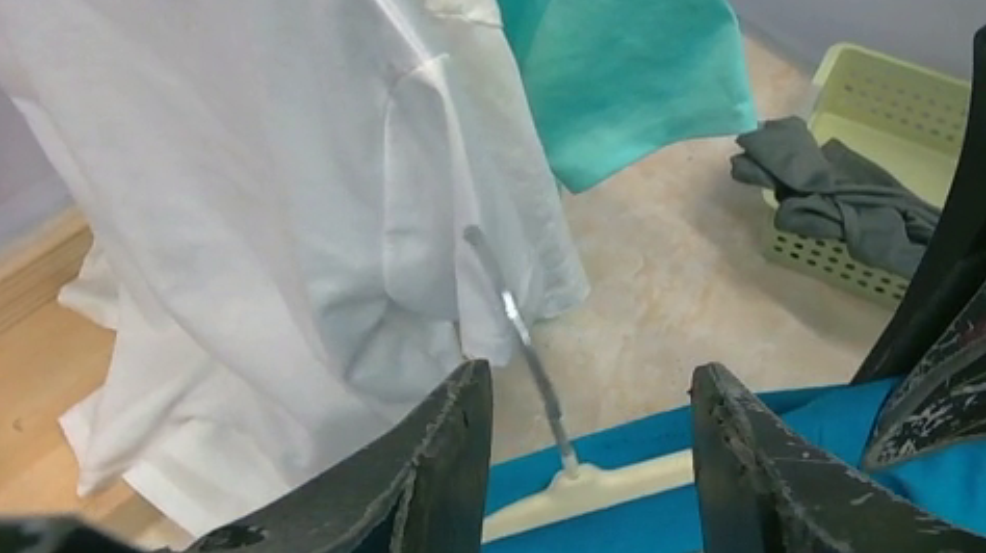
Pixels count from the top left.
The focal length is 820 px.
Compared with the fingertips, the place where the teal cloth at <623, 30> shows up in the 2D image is higher.
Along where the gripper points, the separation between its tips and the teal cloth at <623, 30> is 27 cm.
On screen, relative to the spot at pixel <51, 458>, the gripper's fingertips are higher.
